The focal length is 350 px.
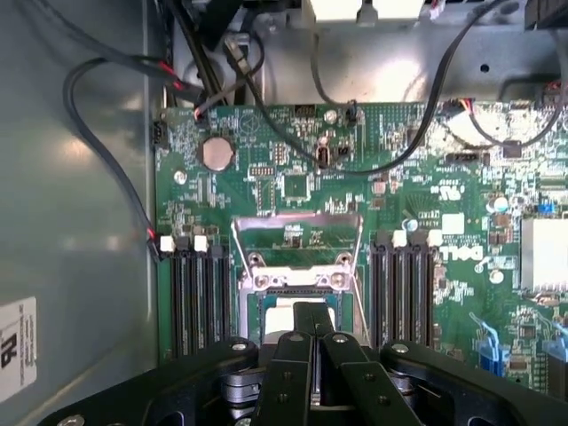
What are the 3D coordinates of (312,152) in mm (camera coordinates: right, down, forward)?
(18, -40, 216)

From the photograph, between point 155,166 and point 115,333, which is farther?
point 155,166

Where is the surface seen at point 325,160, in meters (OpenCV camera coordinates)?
(0.024, -0.033, 0.203)

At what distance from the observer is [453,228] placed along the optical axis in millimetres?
213

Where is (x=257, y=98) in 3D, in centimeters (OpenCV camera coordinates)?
(-1.4, -6.2, 18.4)

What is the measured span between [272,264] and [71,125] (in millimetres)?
130

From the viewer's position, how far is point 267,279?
21.4 cm

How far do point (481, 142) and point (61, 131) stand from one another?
222mm

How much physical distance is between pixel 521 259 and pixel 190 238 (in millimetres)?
206

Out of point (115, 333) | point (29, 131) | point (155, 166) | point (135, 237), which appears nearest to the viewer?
point (29, 131)

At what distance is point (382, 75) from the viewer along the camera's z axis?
22.6cm

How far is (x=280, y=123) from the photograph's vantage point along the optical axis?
0.217 m

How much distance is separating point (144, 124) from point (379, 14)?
146mm

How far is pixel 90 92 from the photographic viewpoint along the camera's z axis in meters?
0.155

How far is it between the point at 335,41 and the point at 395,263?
0.489 feet

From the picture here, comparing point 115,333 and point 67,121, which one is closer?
point 67,121

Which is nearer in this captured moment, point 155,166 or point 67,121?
point 67,121

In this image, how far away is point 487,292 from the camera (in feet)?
0.701

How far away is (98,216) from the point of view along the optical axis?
0.164 m

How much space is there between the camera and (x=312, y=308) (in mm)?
146

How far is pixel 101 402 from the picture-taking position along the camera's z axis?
0.252ft

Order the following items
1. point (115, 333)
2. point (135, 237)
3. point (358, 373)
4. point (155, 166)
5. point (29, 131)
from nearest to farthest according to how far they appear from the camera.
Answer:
point (358, 373) < point (29, 131) < point (115, 333) < point (135, 237) < point (155, 166)
